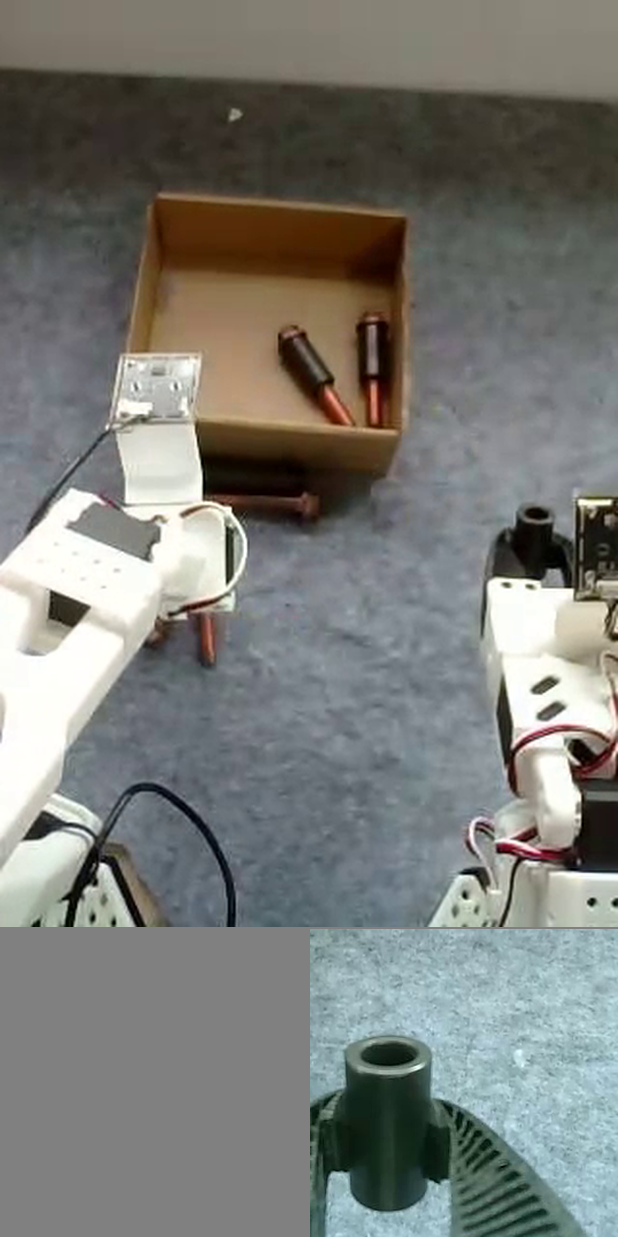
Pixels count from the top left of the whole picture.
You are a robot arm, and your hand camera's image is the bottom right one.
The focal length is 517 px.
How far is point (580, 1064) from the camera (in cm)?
22.1
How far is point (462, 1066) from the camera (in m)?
0.219
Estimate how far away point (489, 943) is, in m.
0.256
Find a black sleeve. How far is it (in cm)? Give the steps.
Pixel: (386, 1135)
Endpoints: (384, 1036), (384, 1211)
Size in the image = 1211 - 1036 = 175 px
Physical size ≈ 3.8 cm
Distance from the camera = focal length × physical size / size in the image = 517 × 3.8 / 175 = 11.2 cm
